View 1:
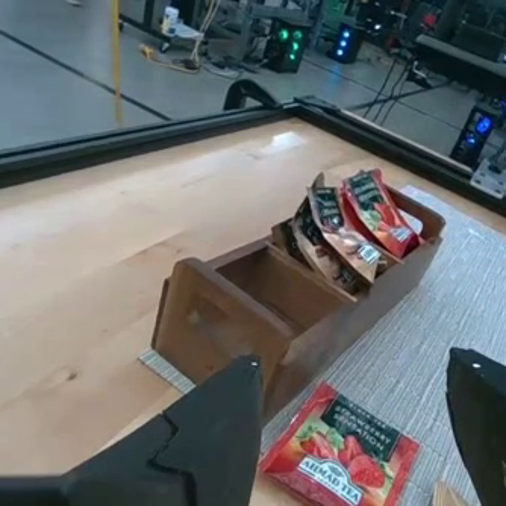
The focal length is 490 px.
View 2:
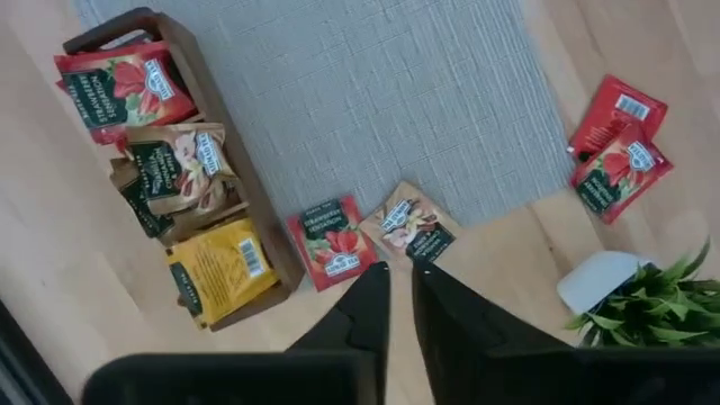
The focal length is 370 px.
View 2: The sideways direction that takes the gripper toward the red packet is left.
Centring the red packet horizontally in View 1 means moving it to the left.
